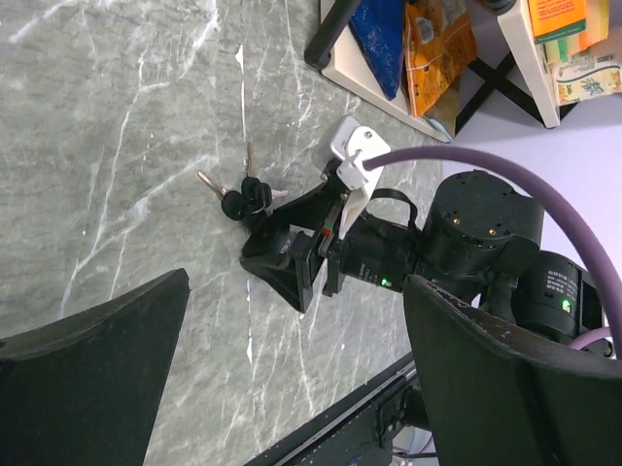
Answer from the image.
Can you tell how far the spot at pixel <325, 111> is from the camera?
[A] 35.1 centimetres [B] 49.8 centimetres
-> [B] 49.8 centimetres
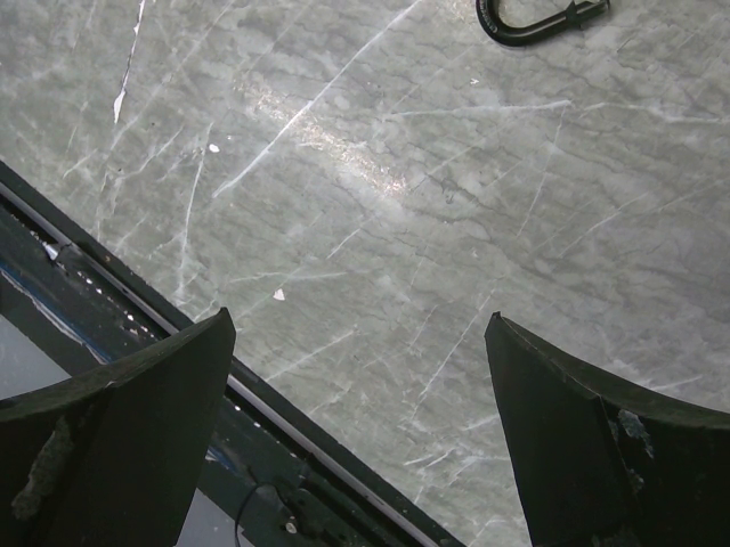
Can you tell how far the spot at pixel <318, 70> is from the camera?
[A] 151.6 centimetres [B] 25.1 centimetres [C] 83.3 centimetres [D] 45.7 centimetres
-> [B] 25.1 centimetres
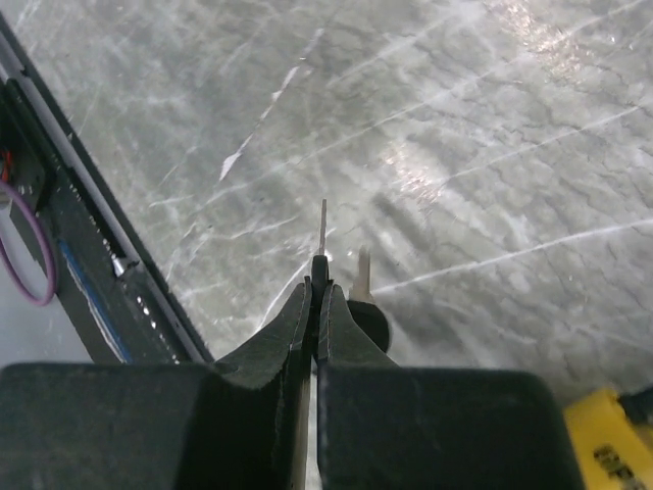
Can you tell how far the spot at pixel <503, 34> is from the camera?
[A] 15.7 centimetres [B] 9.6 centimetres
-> [A] 15.7 centimetres
